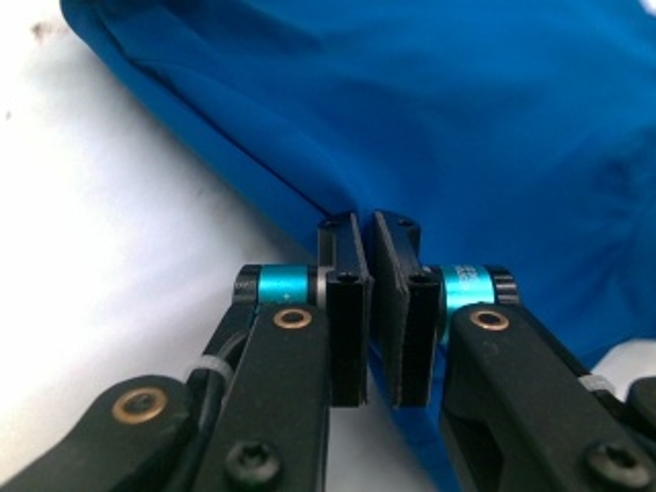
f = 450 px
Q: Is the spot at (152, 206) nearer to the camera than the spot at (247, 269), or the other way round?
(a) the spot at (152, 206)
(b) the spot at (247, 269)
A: b
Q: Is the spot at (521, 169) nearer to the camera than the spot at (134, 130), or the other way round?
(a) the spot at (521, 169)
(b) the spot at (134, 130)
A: b
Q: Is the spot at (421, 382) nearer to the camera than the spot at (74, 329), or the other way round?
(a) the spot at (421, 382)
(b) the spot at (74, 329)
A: a
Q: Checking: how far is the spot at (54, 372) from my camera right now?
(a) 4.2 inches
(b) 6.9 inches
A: a
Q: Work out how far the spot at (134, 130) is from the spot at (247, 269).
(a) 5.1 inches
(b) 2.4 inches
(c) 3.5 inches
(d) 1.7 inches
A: c
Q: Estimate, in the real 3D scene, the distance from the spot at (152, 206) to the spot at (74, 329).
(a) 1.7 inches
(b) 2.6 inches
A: a
